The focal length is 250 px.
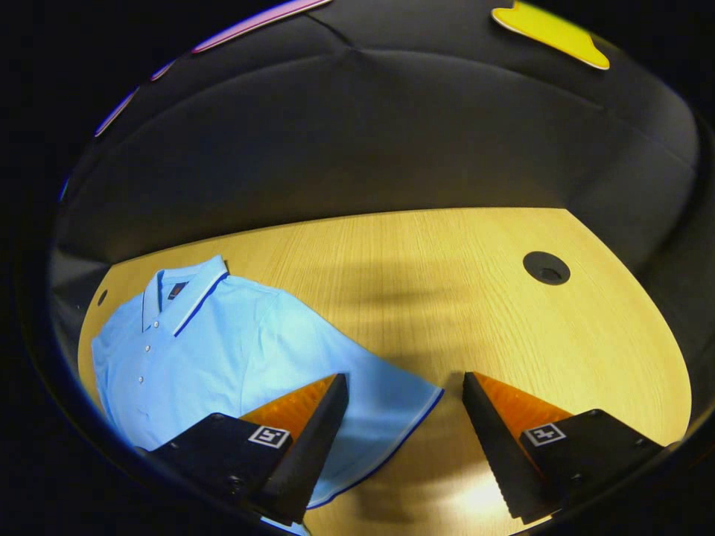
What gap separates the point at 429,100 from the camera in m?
0.164

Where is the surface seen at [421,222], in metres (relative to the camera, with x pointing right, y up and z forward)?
(0.077, 0.063, 0.277)

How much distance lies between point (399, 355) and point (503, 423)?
91mm

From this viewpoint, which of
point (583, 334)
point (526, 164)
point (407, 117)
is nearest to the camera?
point (583, 334)

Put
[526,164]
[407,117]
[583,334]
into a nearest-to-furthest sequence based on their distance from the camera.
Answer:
[583,334], [407,117], [526,164]

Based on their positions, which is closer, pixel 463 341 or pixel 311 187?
pixel 463 341

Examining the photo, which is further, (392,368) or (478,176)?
(478,176)

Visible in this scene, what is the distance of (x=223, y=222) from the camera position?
31.8cm

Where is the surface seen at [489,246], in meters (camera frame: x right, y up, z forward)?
(0.138, 0.027, 0.224)

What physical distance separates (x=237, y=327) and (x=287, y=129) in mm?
217

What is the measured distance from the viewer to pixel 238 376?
0.507ft

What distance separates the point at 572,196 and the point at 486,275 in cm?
24.8

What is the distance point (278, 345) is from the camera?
0.175 metres

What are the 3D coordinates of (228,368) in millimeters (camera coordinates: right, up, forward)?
(-111, -90, 161)

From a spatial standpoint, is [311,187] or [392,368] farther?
[311,187]

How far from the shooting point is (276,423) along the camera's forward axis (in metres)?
0.085

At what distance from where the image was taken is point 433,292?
0.189 m

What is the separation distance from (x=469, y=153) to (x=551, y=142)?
0.111 metres

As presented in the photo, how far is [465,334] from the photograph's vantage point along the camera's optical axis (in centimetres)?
15.2

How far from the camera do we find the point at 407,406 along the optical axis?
0.404 feet

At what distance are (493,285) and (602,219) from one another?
0.294 metres

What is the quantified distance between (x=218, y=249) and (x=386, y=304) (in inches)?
10.74

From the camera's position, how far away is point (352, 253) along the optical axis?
25.1 centimetres
